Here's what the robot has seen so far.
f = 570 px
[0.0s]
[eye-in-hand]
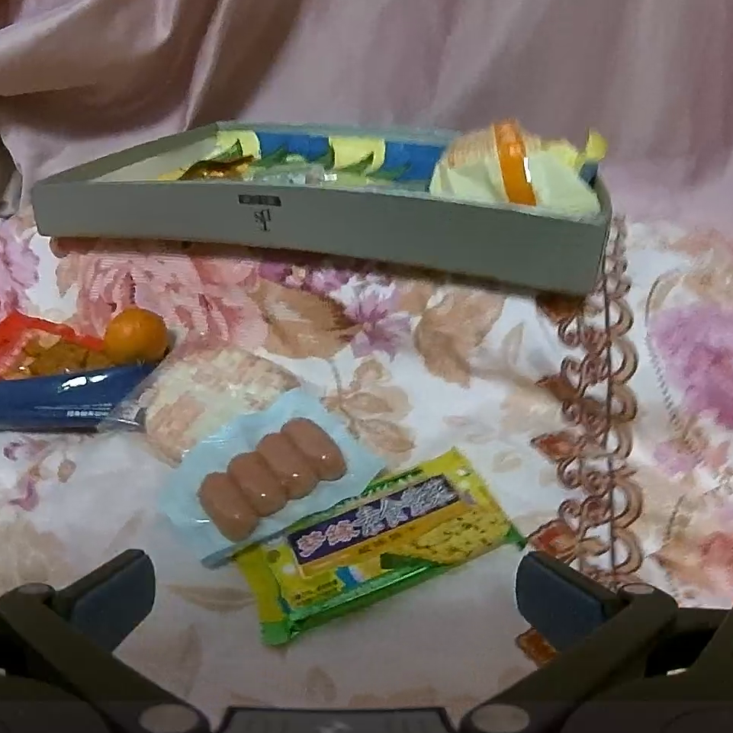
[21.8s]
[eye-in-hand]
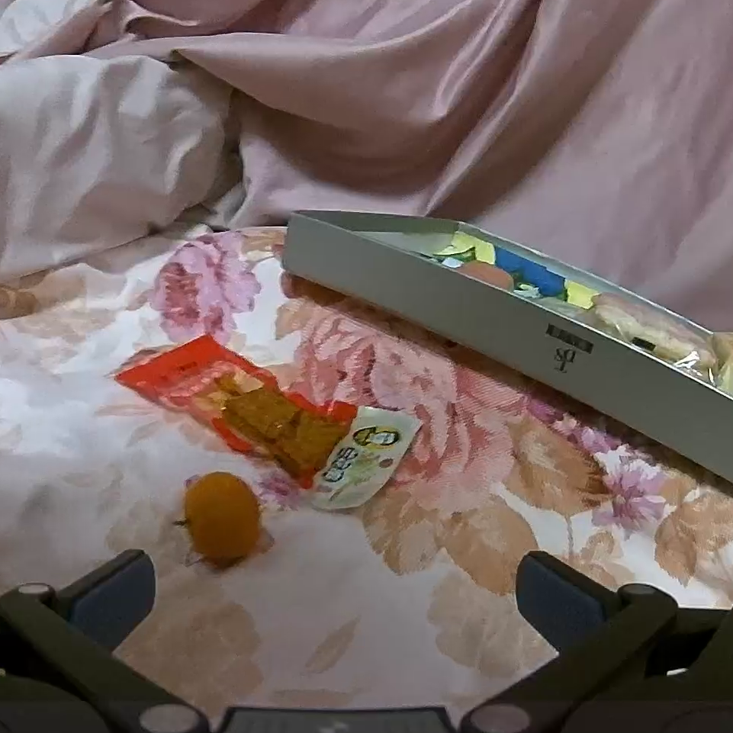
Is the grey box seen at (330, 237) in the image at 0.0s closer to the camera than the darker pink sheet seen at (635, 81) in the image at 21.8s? yes
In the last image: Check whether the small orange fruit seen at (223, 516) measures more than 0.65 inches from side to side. yes
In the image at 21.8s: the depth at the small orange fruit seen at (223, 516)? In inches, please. approximately 8.9 inches
